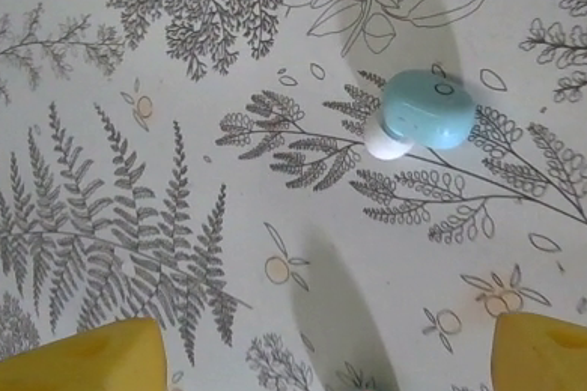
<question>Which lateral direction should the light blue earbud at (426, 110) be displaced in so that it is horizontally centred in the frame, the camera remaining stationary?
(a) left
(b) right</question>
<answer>a</answer>
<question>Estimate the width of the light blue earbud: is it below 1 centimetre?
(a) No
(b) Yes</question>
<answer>a</answer>
